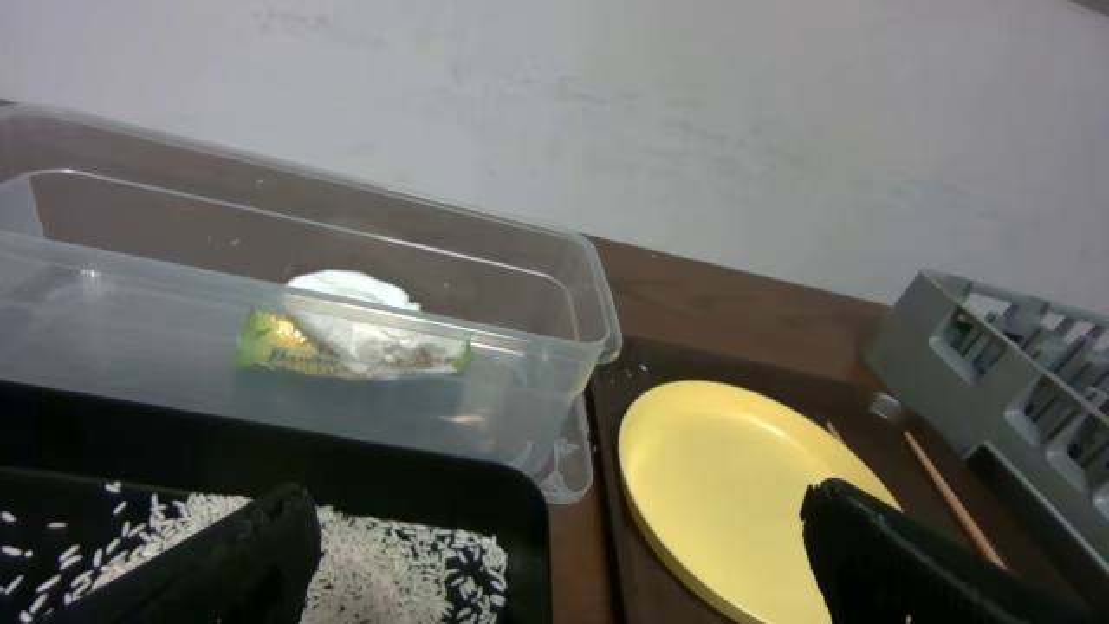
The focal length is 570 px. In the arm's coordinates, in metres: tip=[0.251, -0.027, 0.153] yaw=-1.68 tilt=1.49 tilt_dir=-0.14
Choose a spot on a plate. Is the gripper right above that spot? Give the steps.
Plate: pixel (725, 456)
Spot straight below the gripper: below the picture
Gap right in the picture ~ 0.162 m
Gap up in the picture ~ 0.204 m
Picture right, in the arm's axes = (cos(yaw), sin(yaw)) = (cos(-1.68), sin(-1.68)) = (-0.109, -0.994)
Picture up, in the arm's axes = (-sin(yaw), cos(yaw)) = (0.994, -0.109)
Move = gap right * picture right + gap up * picture up = 0.162 * (-0.109, -0.994) + 0.204 * (0.994, -0.109) = (0.185, -0.183) m
New position = tip + move = (0.251, -0.027) + (0.185, -0.183) = (0.436, -0.210) m
Distance to move = sqrt(0.185**2 + (-0.183)**2) = 0.260 m
Lined up (within 0.02 m)? 0.260 >= 0.02, so no
